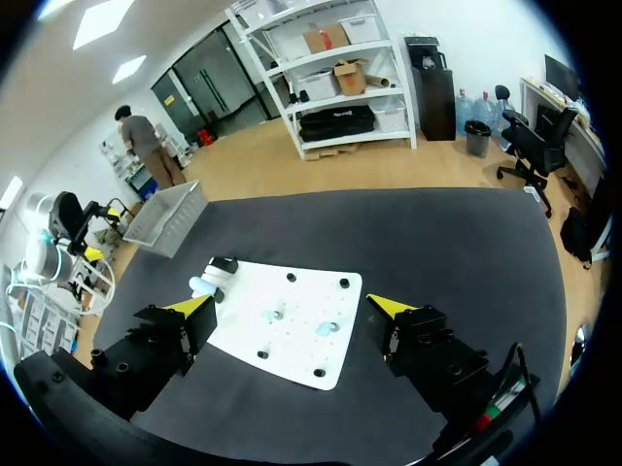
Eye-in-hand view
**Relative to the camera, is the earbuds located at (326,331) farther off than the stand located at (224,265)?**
No.

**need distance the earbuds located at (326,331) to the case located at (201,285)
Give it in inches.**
8.2 inches.

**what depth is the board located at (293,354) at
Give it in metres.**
0.224 metres.

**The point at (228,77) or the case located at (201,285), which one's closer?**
The case located at (201,285).

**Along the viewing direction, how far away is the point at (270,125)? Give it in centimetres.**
323.6 centimetres.

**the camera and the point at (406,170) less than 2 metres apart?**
Yes.

